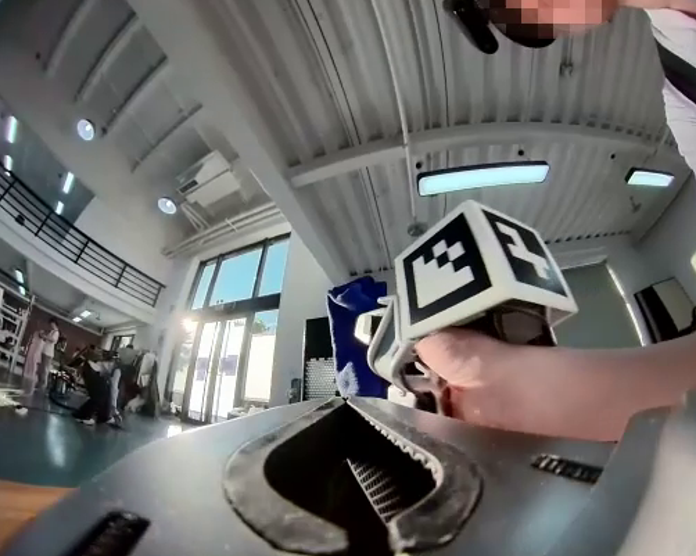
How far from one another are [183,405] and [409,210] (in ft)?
18.683

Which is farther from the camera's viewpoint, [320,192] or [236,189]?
[236,189]

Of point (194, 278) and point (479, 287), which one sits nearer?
point (479, 287)

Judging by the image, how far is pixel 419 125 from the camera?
1473 millimetres

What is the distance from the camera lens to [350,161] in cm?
156.5

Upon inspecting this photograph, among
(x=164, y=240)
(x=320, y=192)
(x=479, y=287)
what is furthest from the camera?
(x=164, y=240)

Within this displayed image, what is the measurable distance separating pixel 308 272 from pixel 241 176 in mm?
3036

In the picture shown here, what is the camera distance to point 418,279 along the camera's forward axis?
124 millimetres

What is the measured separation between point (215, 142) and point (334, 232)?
13.722 ft

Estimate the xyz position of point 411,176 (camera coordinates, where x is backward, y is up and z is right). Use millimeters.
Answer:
(-1648, 853, 525)

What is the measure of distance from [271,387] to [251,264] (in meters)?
3.251

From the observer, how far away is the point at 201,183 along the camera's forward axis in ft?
13.733

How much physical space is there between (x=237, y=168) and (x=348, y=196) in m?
3.757

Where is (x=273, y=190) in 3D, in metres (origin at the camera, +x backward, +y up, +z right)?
(-1.705, 0.764, -0.635)

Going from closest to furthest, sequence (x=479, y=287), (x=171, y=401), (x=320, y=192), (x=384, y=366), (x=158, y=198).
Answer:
1. (x=479, y=287)
2. (x=384, y=366)
3. (x=320, y=192)
4. (x=171, y=401)
5. (x=158, y=198)

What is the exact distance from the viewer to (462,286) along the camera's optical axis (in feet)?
0.309

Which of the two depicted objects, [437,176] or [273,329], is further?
[273,329]

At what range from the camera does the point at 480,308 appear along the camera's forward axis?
0.081 metres

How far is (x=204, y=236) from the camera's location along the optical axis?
528.6 centimetres

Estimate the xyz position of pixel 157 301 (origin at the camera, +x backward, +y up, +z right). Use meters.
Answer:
(-5.039, -0.608, -5.815)

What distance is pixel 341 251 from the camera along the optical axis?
2846mm

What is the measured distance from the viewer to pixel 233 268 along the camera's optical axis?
5.244 m

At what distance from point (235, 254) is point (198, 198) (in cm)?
177.7
